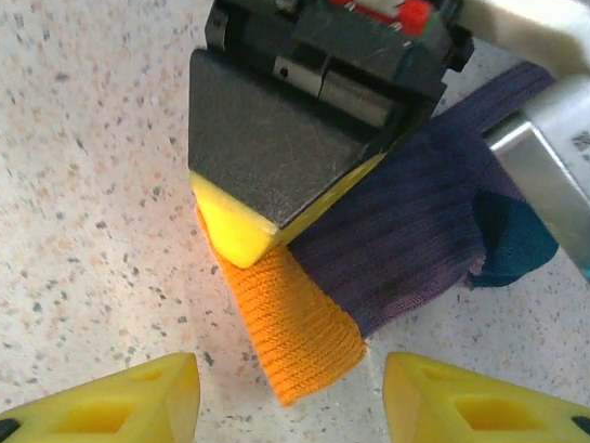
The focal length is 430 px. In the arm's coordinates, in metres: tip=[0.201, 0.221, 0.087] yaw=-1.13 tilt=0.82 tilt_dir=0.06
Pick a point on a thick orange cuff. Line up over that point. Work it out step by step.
Thick orange cuff: pixel (309, 342)
Where the gripper would land: (215, 361)
Error right in the picture ≈ 0.025 m
Error up in the picture ≈ 0.006 m
Picture right, in the arm's axes = (cos(yaw), sin(yaw)) = (cos(-1.13), sin(-1.13)) = (0.427, -0.904)
Picture up, in the arm's axes = (-sin(yaw), cos(yaw)) = (0.904, 0.427)
Move = error right × picture right + error up × picture up = 0.025 × (0.427, -0.904) + 0.006 × (0.904, 0.427) = (0.016, -0.020) m
Target = tip + move = (0.201, 0.221) + (0.016, -0.020) = (0.217, 0.201) m
Distance to move = √(0.016² + (-0.020)²) = 0.026 m
Lined up before moving (within 0.02 m)? 0.026 ≥ 0.02, so no
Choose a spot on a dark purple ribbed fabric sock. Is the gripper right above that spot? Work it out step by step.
Dark purple ribbed fabric sock: pixel (400, 238)
Where the gripper would land: (215, 361)
Error right in the picture ≈ 0.078 m
Error up in the picture ≈ 0.051 m
Picture right, in the arm's axes = (cos(yaw), sin(yaw)) = (cos(-1.13), sin(-1.13)) = (0.427, -0.904)
Picture up, in the arm's axes = (-sin(yaw), cos(yaw)) = (0.904, 0.427)
Move = error right × picture right + error up × picture up = 0.078 × (0.427, -0.904) + 0.051 × (0.904, 0.427) = (0.079, -0.049) m
Target = tip + move = (0.201, 0.221) + (0.079, -0.049) = (0.280, 0.172) m
Distance to move = √(0.079² + (-0.049)²) = 0.093 m
Lined up (within 0.02 m)? 0.093 ≥ 0.02, so no
